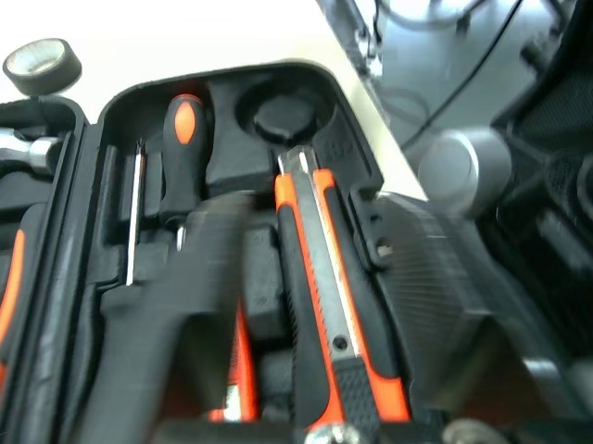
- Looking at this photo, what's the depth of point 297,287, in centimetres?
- approx. 13.2 cm
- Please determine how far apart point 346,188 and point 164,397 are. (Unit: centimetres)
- approx. 12.5 cm
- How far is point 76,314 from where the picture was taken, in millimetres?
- approx. 148 mm
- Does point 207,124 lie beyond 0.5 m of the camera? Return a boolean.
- false
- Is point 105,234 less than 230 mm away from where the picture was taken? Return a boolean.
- true
